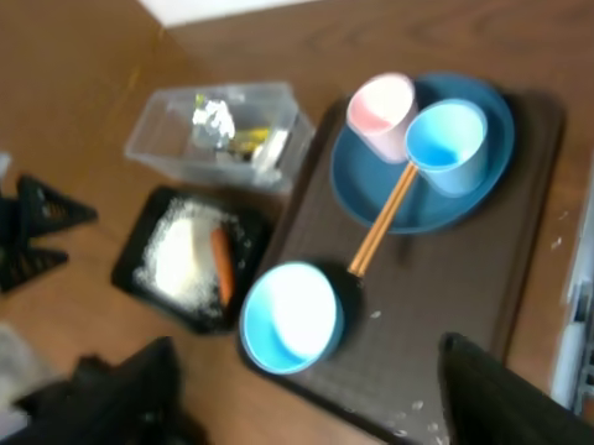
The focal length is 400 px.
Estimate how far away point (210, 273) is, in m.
0.599
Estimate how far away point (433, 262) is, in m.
0.436
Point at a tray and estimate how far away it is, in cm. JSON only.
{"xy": [446, 276], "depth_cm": 42.4}
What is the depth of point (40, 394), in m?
0.459
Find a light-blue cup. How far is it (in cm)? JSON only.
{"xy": [448, 129], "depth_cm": 41.4}
